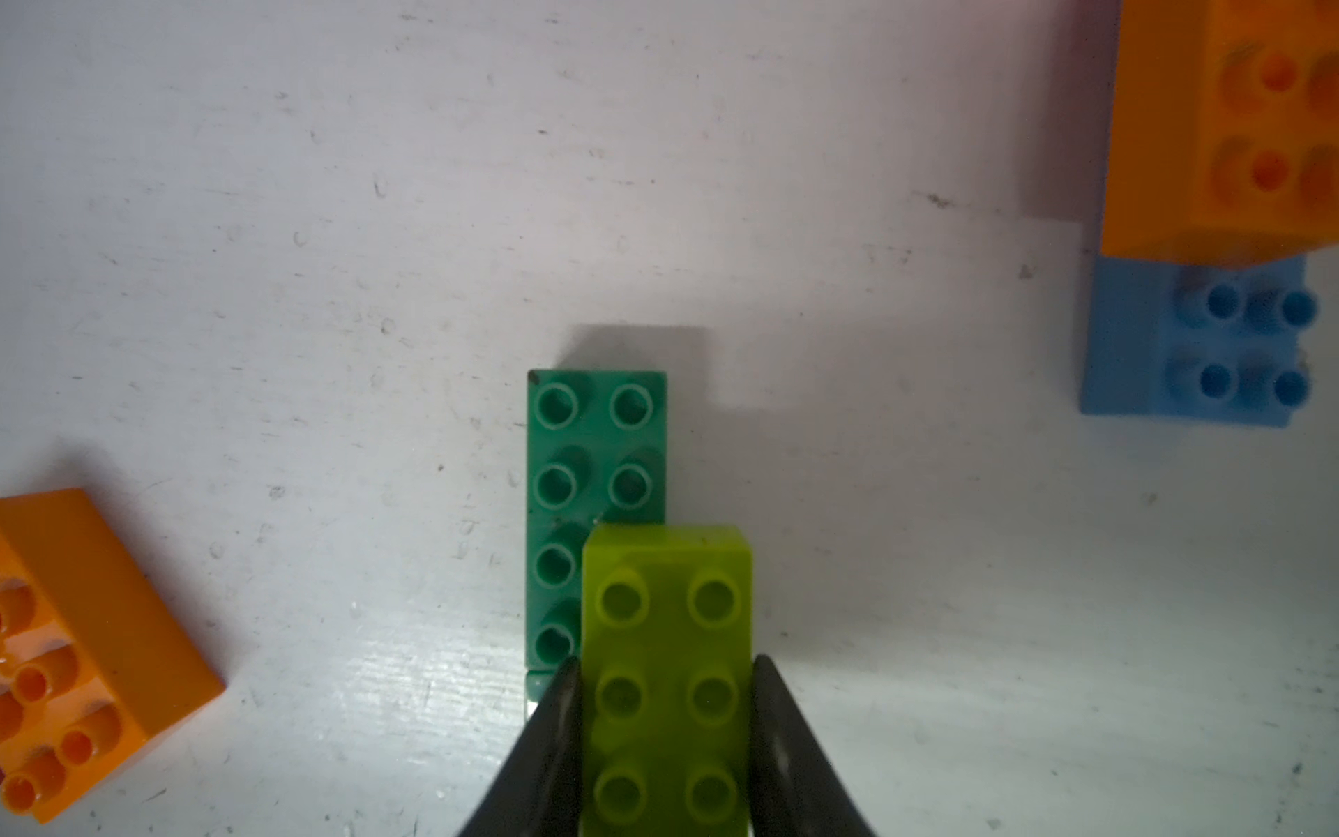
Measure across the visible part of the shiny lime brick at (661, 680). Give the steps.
True span ≈ 3.0 cm
Endpoints: (584, 680), (750, 681)
Span in pixels = √((750 - 584)² + (681 - 680)²) = 166 px
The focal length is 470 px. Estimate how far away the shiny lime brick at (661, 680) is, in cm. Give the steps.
Depth = focal length · true span / span in pixels = 470 · 3.0 / 166 = 8.5 cm
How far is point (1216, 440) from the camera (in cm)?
11.5
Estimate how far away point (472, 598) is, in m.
0.11
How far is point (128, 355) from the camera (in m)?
0.11
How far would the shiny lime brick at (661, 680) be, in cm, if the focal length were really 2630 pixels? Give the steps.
Depth = focal length · true span / span in pixels = 2630 · 3.0 / 166 = 47.5 cm
